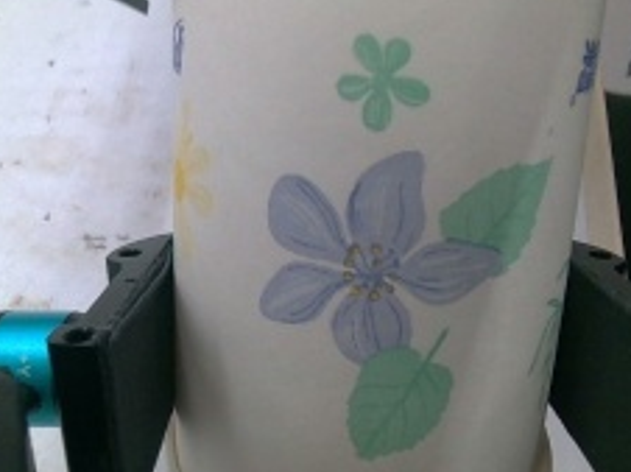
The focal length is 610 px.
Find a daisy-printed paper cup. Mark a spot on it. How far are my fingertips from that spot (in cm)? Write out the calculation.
Where the fingertips would meet: at (356, 310), depth: about 11.4 cm
Daisy-printed paper cup: at (389, 54), depth: about 6.5 cm
Forward = object depth - fingertip depth = 6.5 - 11.4 = -4.9 cm
Right of the fingertips: about -0.1 cm
Down from the fingertips: about -3.0 cm
Straight-line distance = sqrt(forward^2 + right^2 + down^2) = sqrt((-4.9)^2 + (-0.1)^2 + (-3.0)^2) = 5.7 cm
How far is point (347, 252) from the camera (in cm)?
7.2
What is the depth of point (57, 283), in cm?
20.1
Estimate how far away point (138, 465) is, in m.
0.084
